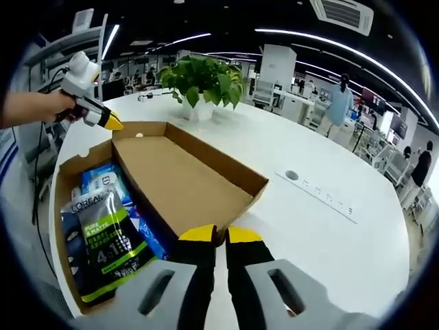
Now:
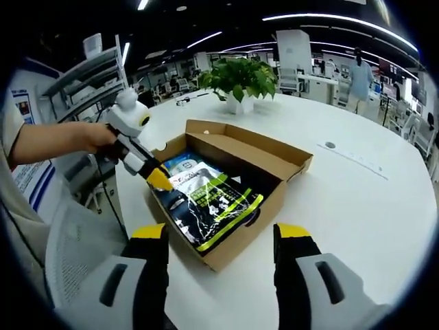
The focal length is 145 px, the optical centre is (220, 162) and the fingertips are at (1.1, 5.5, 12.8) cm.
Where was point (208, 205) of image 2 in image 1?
[98, 249]
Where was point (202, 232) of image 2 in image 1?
[87, 280]
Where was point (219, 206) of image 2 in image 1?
[107, 255]
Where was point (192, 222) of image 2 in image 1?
[82, 264]
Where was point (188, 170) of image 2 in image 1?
[101, 189]
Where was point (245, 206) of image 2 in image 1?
[134, 266]
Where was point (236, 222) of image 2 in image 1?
[119, 284]
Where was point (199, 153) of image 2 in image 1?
[121, 167]
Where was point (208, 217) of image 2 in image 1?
[96, 265]
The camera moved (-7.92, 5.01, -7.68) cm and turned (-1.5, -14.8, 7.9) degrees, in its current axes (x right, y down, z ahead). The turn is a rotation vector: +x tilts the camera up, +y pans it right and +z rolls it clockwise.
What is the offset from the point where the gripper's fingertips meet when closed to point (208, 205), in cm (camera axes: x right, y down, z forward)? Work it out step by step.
Match in image 1: (98, 249)
Lens distortion: too large to triangulate
Depth by eye ≈ 20.8 cm
Right of the camera ≈ -1.8 cm
Down from the camera ≈ 6.4 cm
Offset = (right, down, depth) - fingertips = (-1.8, 6.4, 20.8) - (1.1, 5.5, 12.8) = (-2.9, 0.9, 8.0) cm
Would the fingertips close on that exact spot? no
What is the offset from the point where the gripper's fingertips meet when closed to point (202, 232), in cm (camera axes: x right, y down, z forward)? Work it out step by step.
Match in image 1: (87, 280)
Lens distortion: too large to triangulate
Depth by eye ≈ 16.9 cm
Right of the camera ≈ -2.3 cm
Down from the camera ≈ 8.9 cm
Offset = (right, down, depth) - fingertips = (-2.3, 8.9, 16.9) - (1.1, 5.5, 12.8) = (-3.4, 3.4, 4.1) cm
Would the fingertips close on that exact spot? no
